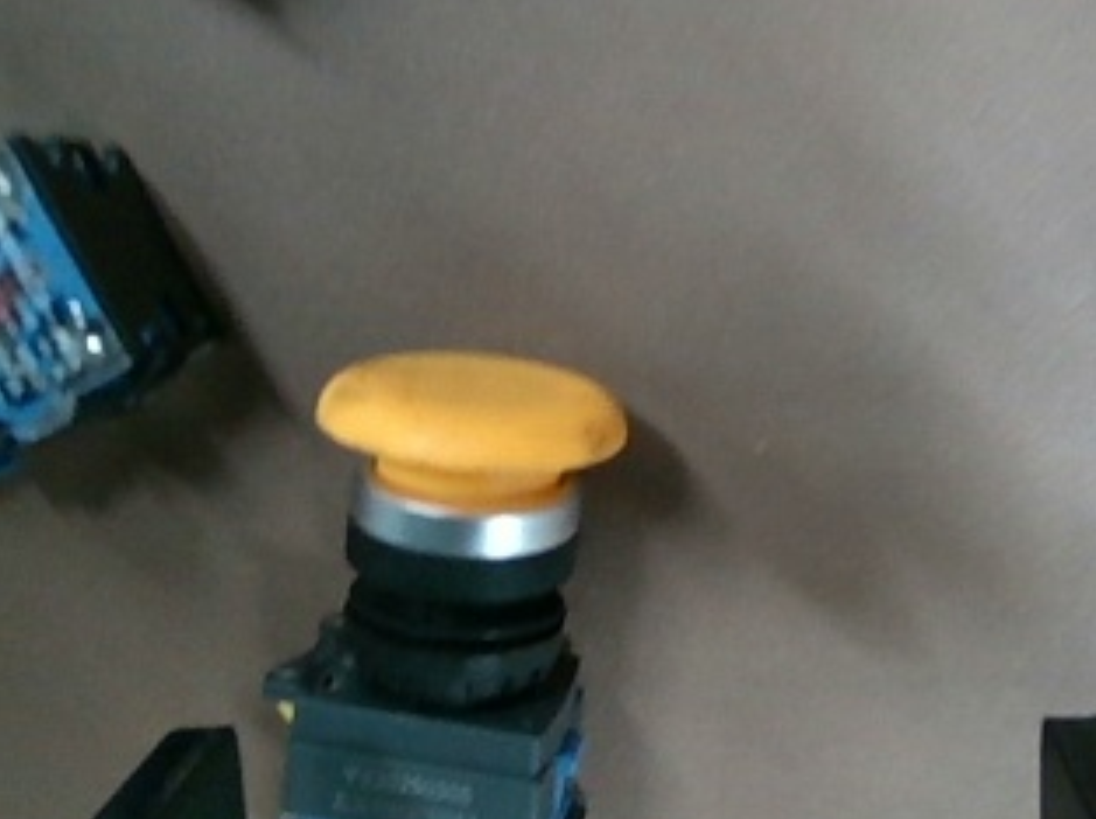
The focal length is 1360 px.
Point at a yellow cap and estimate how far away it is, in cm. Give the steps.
Position in the image: (470, 432)
Edge pixels: (327, 432), (625, 432)
Size in pixels = 625 − 327 = 298 px
True size ≈ 3.7 cm
Depth = focal length × true size ÷ size in pixels = 1360 × 3.7 ÷ 298 = 16.9 cm
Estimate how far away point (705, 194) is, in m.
0.188
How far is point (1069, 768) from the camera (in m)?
0.135
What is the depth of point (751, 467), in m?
0.190
